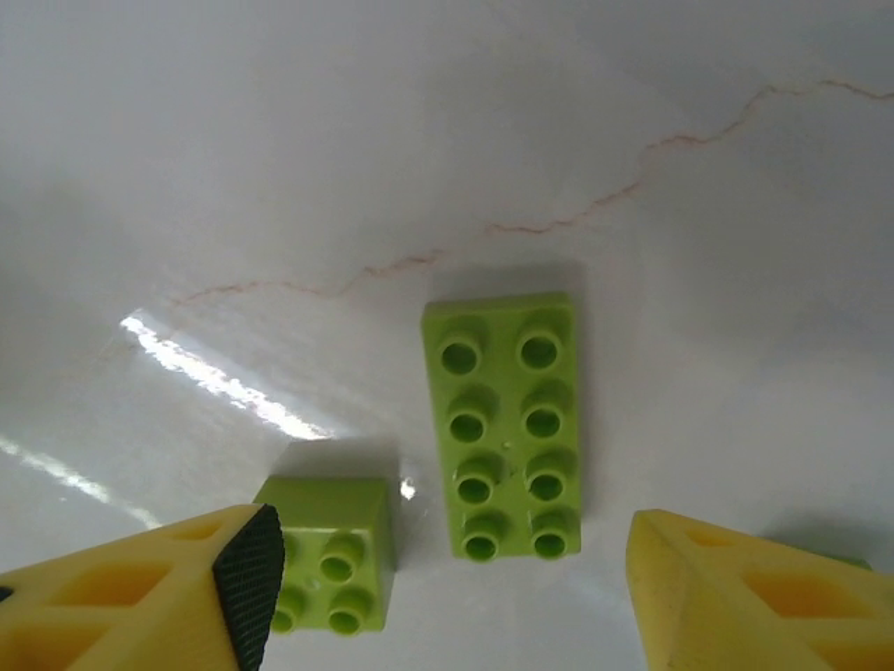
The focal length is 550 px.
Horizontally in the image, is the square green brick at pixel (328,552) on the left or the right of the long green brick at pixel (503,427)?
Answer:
left
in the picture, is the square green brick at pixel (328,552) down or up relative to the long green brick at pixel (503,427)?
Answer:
down
